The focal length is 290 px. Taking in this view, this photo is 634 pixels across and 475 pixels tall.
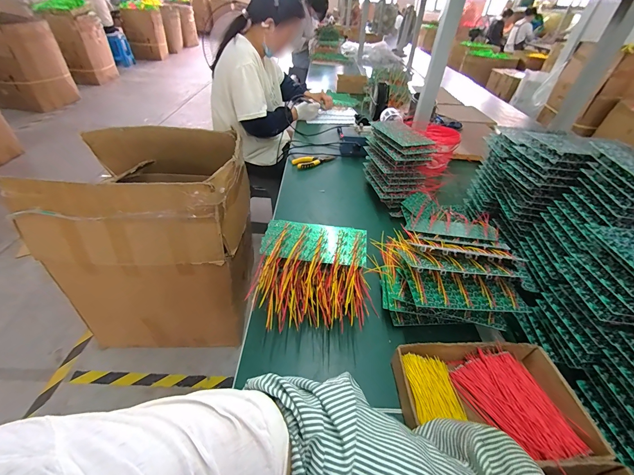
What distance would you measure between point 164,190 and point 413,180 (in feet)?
2.183

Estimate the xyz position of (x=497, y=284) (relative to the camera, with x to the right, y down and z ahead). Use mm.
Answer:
(304, 79, 490)

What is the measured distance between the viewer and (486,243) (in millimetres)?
568

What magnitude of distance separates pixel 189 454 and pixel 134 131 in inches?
49.19

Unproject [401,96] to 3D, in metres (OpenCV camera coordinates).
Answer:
(0.446, -0.747, 1.537)

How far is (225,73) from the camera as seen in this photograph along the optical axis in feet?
3.847

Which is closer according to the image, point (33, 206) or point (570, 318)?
point (570, 318)

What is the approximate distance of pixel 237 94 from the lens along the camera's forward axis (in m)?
1.174

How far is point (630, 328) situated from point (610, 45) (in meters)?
0.928

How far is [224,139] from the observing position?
3.823 feet

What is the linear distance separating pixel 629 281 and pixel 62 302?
74.84 inches

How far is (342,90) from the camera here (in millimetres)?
1786

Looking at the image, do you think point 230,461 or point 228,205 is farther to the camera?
point 228,205

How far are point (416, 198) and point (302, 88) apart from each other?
110.4cm

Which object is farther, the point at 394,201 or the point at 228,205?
the point at 228,205

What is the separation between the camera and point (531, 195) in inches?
21.67

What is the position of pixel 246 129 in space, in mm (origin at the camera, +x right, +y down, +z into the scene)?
(-309, -474, 1272)

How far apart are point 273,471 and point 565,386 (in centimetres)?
45.2

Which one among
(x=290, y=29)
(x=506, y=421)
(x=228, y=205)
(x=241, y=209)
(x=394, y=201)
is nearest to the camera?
(x=506, y=421)

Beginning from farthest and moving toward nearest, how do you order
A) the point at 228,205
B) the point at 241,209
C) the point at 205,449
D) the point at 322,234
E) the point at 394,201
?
the point at 241,209
the point at 228,205
the point at 394,201
the point at 322,234
the point at 205,449

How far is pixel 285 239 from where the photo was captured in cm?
54.0

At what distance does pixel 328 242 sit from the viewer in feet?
1.785

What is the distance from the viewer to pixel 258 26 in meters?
1.157
